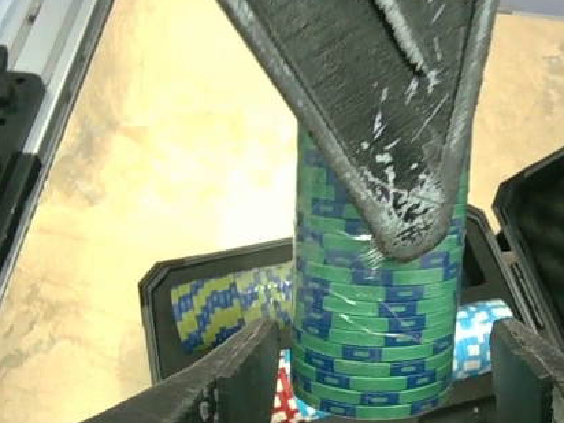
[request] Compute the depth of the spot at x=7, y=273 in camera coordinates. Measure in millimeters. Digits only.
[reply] 411
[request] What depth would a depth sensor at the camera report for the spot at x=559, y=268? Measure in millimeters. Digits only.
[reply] 335
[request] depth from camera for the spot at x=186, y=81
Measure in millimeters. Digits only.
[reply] 505
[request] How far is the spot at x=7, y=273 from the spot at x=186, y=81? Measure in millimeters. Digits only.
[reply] 198
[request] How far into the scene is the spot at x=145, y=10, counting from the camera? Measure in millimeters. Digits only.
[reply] 555
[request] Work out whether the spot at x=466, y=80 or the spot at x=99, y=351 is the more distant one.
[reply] spot at x=99, y=351
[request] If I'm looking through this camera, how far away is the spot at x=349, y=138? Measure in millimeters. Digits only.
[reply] 105
